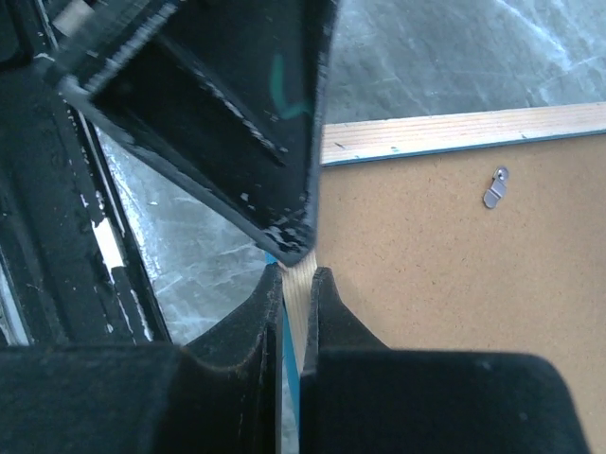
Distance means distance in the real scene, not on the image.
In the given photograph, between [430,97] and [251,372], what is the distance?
25.6cm

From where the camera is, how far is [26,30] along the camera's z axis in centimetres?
24.5

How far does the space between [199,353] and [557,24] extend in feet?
1.08

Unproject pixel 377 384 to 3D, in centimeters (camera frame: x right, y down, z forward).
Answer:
(0.6, 1.2, 3.2)

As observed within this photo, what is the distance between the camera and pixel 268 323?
92 millimetres

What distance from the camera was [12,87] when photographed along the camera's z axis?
243 mm

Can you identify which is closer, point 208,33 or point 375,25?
point 208,33

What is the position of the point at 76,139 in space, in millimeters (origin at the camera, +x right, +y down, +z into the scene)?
(-134, -52, 245)

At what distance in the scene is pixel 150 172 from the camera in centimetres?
24.8

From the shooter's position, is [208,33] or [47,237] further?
[47,237]

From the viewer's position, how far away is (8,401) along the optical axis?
1.26 inches

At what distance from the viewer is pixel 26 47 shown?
243 mm

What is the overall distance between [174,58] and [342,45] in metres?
0.20

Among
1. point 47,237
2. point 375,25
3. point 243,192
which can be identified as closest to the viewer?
point 243,192

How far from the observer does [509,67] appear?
0.893 ft

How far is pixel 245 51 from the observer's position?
0.10m

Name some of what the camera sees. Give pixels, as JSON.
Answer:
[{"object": "board", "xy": [525, 285]}, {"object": "metal clip", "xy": [495, 187]}]
